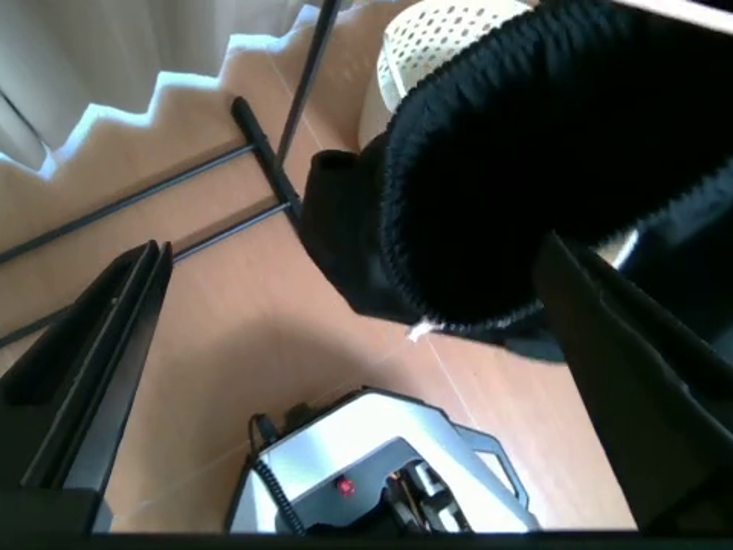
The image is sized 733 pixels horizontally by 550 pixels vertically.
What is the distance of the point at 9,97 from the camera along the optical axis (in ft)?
2.68

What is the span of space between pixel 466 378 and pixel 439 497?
13.22 inches

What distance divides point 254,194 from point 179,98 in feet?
0.97

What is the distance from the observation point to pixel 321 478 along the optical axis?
0.89m

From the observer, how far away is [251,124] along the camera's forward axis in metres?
1.18

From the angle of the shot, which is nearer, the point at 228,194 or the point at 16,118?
the point at 16,118

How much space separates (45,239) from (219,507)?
0.70 m

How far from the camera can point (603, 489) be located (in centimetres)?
128.1

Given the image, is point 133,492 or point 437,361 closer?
point 133,492

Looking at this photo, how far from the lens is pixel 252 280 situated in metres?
1.14

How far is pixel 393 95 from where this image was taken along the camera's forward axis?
3.173ft

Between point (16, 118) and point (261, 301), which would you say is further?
point (261, 301)

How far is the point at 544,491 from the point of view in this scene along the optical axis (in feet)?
4.06

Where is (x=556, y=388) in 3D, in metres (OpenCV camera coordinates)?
(0.473, 0.287, 1.304)

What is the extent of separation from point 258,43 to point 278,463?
1.01 m

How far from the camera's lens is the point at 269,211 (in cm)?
116.4

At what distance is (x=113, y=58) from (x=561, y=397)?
127.1 centimetres

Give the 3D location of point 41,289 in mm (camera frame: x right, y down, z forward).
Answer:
(-711, 32, 1017)

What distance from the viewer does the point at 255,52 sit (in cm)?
124.3

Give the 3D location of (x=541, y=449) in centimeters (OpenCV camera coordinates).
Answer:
(42.2, 42.8, 125.9)

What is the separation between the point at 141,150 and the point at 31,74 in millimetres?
332
